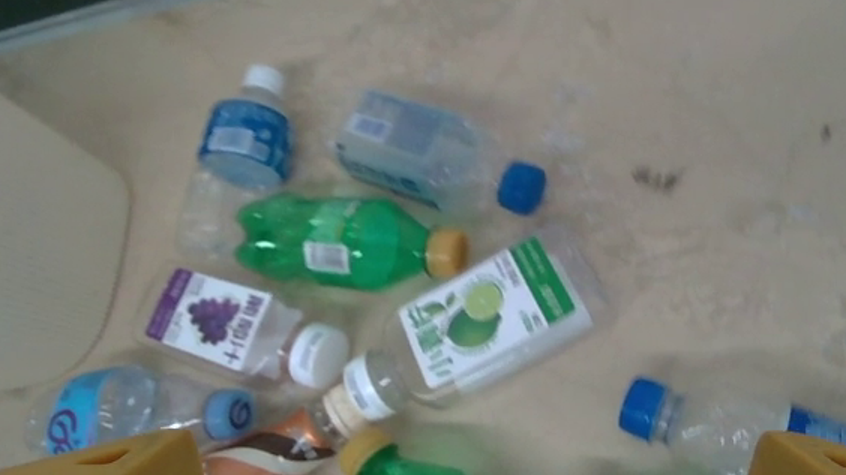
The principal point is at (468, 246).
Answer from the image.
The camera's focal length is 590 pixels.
> Estimate the camera-relative 3D coordinates of the green bottle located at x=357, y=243. Units: meters. Axes: x right, y down, z forward.
(-0.067, -0.002, 0.358)
